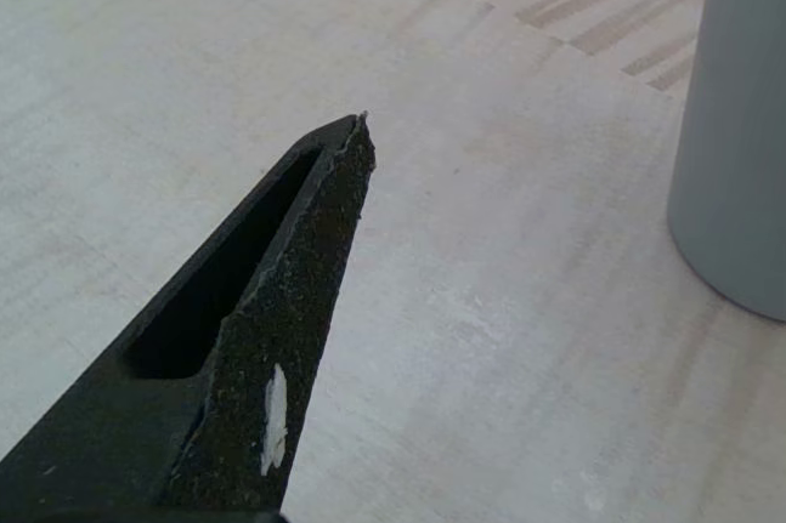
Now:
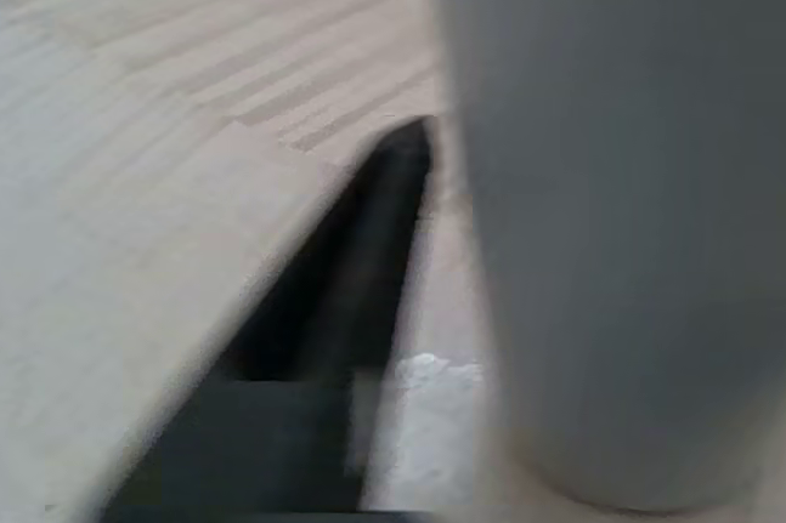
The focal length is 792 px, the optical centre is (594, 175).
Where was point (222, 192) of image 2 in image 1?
out of view
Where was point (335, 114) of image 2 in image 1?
out of view
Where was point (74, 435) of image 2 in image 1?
[272, 130]
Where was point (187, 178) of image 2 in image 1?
out of view
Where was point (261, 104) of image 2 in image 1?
out of view
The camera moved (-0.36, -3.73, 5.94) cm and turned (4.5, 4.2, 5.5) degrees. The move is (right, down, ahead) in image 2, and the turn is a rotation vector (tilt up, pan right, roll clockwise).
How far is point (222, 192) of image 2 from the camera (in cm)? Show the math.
Same point in image 1: out of view, so can't triangulate
Depth: about 21.1 cm
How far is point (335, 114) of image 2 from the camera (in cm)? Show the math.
Same point in image 1: out of view, so can't triangulate
Depth: about 24.3 cm
